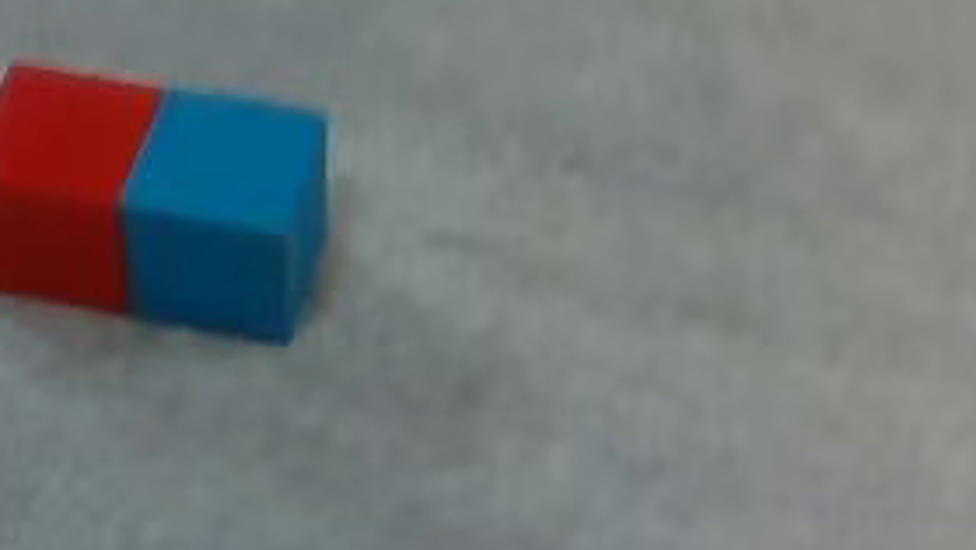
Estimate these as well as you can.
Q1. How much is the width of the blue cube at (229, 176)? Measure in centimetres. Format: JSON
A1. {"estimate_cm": 5.0}

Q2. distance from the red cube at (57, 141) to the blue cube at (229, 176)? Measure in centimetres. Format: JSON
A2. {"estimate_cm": 4.2}

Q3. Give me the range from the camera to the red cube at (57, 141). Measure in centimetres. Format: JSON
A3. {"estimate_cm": 49.9}

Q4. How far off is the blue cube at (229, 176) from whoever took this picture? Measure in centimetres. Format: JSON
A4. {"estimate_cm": 49.3}

